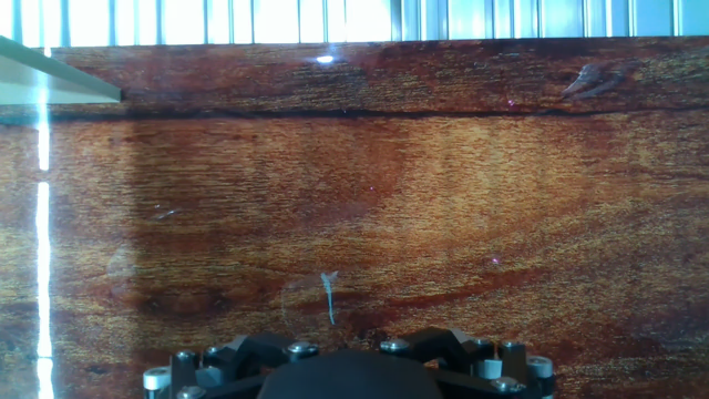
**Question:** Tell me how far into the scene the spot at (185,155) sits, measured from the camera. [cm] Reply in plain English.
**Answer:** The estimated depth of the spot at (185,155) from the camera is 41.5 cm.

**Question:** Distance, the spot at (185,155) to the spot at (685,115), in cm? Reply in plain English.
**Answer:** The spot at (185,155) and the spot at (685,115) sit about 41.9 cm from each other.

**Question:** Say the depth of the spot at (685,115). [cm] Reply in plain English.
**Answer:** The camera sees the spot at (685,115) at a depth of 42.3 cm.

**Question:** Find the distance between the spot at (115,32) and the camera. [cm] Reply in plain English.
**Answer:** The spot at (115,32) is at a depth of 41.5 cm.

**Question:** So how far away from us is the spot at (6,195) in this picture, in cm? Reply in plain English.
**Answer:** The range from the camera to the spot at (6,195) is 41.2 cm.

